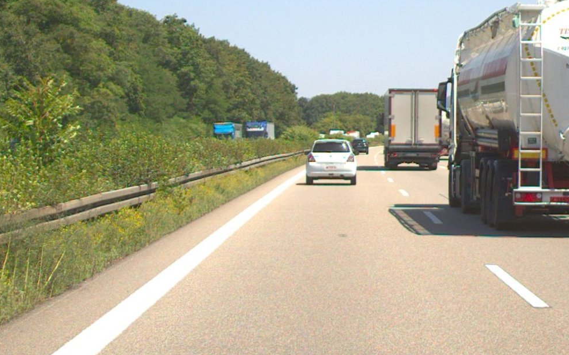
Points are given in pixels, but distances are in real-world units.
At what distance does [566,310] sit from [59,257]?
239 inches

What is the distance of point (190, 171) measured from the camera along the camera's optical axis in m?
40.2

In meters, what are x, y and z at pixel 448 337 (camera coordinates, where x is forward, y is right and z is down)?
(15.15, 1.26, 1.22)

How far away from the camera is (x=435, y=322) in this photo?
1628 centimetres

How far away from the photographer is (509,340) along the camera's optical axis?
1480 centimetres

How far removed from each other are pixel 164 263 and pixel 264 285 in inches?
132

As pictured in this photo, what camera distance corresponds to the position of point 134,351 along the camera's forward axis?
551 inches

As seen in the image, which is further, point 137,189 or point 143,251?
point 137,189

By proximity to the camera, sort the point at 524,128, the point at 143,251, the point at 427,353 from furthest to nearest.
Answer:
the point at 524,128
the point at 143,251
the point at 427,353

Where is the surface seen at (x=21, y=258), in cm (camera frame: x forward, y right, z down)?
(1905, -251, 77)

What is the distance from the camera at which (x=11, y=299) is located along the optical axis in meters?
16.9

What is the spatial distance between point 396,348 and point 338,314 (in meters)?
2.74

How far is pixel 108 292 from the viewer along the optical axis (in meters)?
19.2

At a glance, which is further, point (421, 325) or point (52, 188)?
point (52, 188)

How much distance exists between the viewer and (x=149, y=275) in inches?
834

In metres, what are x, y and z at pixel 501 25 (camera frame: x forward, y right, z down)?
(36.75, 4.03, -2.81)

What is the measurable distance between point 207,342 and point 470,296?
4.83 m

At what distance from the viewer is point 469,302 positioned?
1831cm

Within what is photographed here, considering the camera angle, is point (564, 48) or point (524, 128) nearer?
point (564, 48)

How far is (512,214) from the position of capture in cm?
3264

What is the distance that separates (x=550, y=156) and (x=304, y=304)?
41.1 feet

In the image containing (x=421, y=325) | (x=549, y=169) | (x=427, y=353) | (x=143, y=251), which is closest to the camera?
(x=427, y=353)

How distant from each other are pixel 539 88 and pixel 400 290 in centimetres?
1086
